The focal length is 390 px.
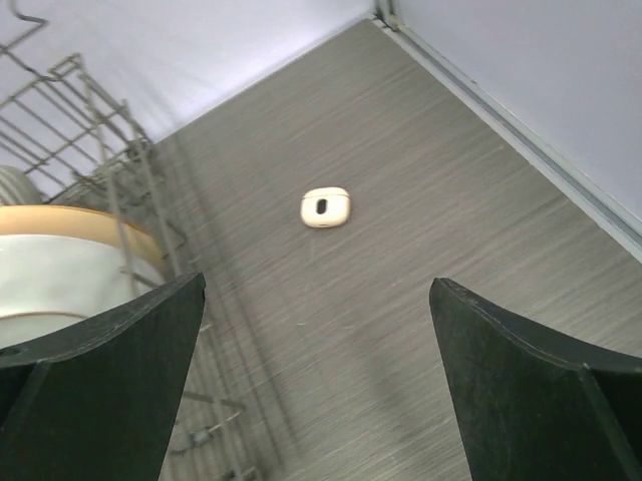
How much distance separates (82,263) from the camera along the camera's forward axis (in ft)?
0.864

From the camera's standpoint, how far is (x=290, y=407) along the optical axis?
35.3 centimetres

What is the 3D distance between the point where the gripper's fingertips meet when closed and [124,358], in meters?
0.073

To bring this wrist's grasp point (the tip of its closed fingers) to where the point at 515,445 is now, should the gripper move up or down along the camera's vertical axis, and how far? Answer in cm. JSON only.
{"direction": "down", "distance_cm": 2.7}

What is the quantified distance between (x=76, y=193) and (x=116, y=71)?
18.6 centimetres

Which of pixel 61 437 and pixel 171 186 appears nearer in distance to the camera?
pixel 61 437

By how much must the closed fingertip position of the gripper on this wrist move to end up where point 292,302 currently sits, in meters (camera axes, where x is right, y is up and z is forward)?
(-0.028, -0.045, 0.252)

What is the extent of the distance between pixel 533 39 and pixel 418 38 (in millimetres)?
222

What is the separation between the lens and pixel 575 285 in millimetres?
330

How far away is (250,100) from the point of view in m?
0.579

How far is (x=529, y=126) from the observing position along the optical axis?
16.13 inches

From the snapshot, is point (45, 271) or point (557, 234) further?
point (557, 234)

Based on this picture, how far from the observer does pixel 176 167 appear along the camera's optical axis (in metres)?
0.557

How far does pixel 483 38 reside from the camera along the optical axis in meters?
0.425

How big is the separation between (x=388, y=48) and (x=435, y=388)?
1.458ft

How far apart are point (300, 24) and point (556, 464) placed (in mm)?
644

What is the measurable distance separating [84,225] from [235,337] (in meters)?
0.183

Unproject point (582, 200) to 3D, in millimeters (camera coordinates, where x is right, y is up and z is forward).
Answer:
(243, 37, 364)

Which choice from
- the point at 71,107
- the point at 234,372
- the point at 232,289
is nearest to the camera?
the point at 234,372

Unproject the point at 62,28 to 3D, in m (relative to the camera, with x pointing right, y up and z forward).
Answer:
(-0.320, 0.261, 0.479)

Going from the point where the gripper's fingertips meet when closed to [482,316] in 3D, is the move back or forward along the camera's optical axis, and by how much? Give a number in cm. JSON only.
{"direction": "back", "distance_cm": 4.7}

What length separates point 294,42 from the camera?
0.609m

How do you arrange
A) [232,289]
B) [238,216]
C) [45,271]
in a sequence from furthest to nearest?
[238,216] > [232,289] > [45,271]

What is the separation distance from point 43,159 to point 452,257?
549mm

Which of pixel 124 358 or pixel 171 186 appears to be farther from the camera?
pixel 171 186

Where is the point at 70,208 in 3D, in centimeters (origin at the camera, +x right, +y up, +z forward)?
(-18.5, 2.3, 28.7)

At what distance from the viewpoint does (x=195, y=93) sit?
0.610 meters
